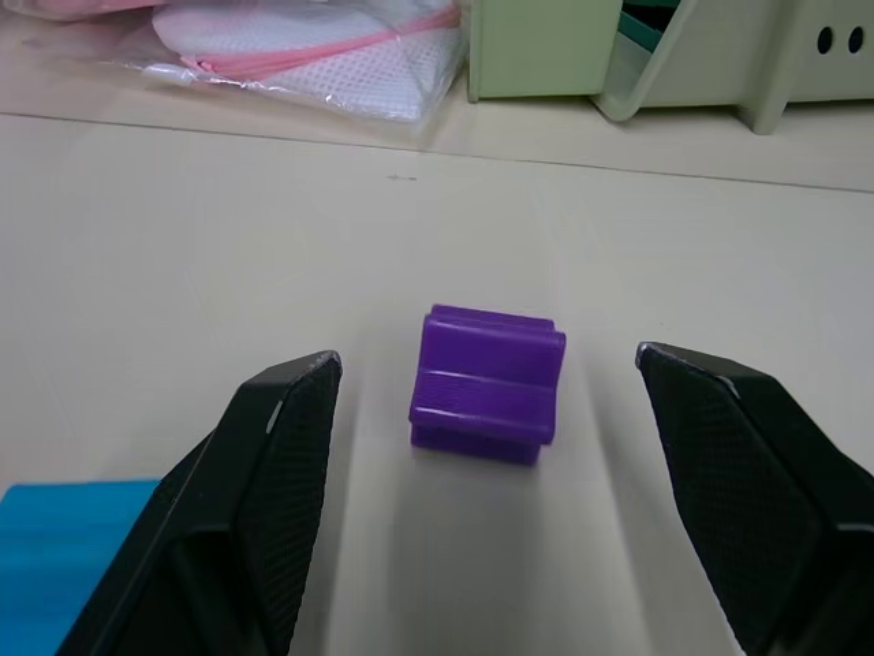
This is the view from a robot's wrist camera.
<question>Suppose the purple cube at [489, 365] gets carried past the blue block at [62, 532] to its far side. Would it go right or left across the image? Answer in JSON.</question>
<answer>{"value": "left"}</answer>
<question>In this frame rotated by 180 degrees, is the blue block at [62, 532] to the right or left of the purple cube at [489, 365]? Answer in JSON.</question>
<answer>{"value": "right"}</answer>
